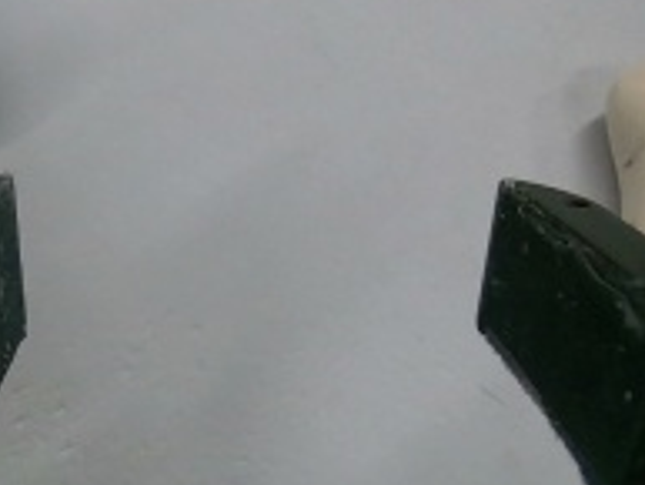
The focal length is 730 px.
how far the surface at <165, 449> from the surface at <165, 463>
In centimeters, please. Answer in a sentence. The surface at <165, 449> and the surface at <165, 463> sit about 0.3 centimeters from each other.
Depth reading at the surface at <41, 1>, in centimeters? Answer in a sentence. The surface at <41, 1> is at a depth of 20.3 centimeters.
distance the surface at <345, 235> and the surface at <41, 1>
In centimeters, please. Answer in a sentence. The actual distance between the surface at <345, 235> and the surface at <41, 1> is close to 11.2 centimeters.
Tell me the distance from the viewpoint to the surface at <165, 463>. In centimeters, please. Answer in a sentence. From where the picture was taken, the surface at <165, 463> is about 15.9 centimeters away.
closest to cam between the surface at <165, 449> and the surface at <345, 235>? Answer in a sentence. Comparing the surface at <165, 449> and the surface at <345, 235>, the smaller distance from the camera belongs to the surface at <165, 449>.
